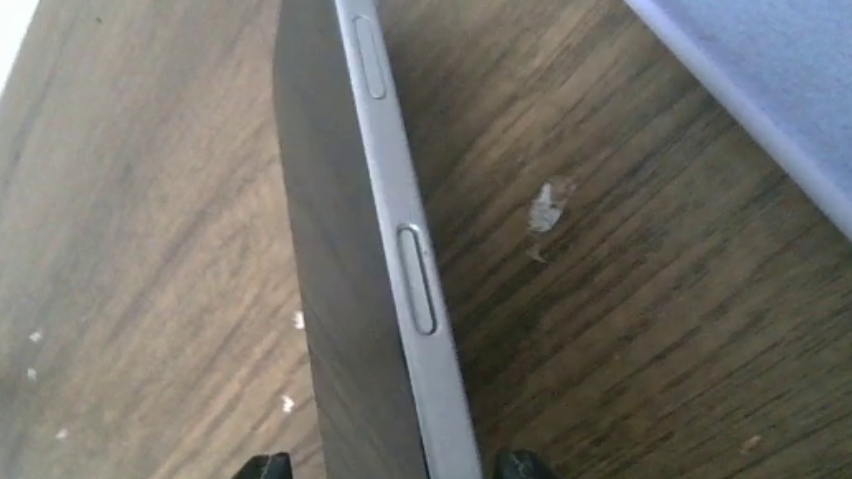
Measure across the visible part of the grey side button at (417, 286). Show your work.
Actual span ≈ 1.7 cm
Opposite edges: (405, 225), (428, 335)
Span in pixels = √((428 - 405)² + (335 - 225)²) = 112 px
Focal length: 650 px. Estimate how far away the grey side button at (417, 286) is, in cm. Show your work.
Distance = focal length × actual span / span in pixels = 650 × 1.7 / 112 = 9.9 cm
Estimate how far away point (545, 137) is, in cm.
12.6
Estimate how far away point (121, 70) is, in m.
0.30
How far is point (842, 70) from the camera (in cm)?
8.8
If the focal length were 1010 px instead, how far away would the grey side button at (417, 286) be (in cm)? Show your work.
Distance = focal length × actual span / span in pixels = 1010 × 1.7 / 112 = 15.3 cm
